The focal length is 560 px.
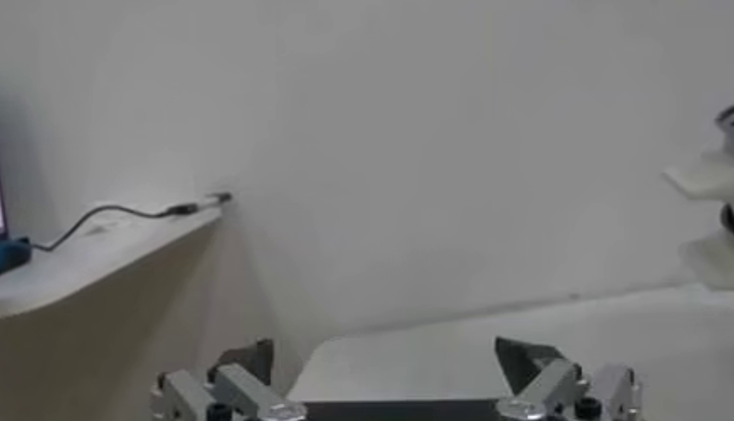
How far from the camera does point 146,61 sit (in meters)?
0.700

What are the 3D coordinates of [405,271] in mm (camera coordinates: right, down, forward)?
(48, 78, 711)

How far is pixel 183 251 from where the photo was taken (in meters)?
0.743

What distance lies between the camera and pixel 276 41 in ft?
2.203

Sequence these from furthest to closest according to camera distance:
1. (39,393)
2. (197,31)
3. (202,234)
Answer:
(39,393) > (202,234) > (197,31)

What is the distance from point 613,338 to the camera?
564 millimetres

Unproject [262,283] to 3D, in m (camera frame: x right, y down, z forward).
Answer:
(-0.139, 0.097, 0.739)

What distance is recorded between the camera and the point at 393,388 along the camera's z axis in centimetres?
57.1

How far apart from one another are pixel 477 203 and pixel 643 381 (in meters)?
0.273

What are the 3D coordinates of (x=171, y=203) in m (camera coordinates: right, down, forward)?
(-0.259, -0.009, 0.732)

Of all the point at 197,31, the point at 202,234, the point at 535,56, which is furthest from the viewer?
the point at 202,234

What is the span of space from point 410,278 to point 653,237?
291 millimetres

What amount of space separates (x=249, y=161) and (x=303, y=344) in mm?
255

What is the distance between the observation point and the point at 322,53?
2.189 feet

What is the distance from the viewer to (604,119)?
0.638 meters

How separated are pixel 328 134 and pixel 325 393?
303 millimetres

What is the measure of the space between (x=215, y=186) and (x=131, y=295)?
206 millimetres

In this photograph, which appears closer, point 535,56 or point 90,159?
point 535,56

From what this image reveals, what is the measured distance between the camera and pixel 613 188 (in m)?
0.654

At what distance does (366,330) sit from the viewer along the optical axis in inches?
28.96

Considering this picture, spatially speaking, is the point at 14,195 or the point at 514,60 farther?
the point at 14,195

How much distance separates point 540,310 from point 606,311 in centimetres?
7.6

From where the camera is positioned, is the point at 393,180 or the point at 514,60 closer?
the point at 514,60
